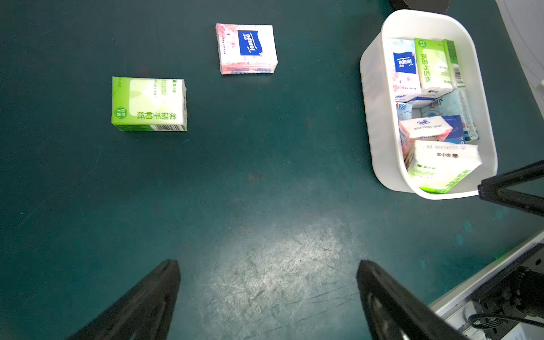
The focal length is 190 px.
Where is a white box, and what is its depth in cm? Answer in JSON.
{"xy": [407, 24], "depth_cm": 25.9}
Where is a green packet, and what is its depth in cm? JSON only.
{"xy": [148, 102], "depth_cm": 20.9}
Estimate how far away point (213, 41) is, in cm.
26.0
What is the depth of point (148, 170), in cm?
22.6
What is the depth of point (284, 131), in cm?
26.7
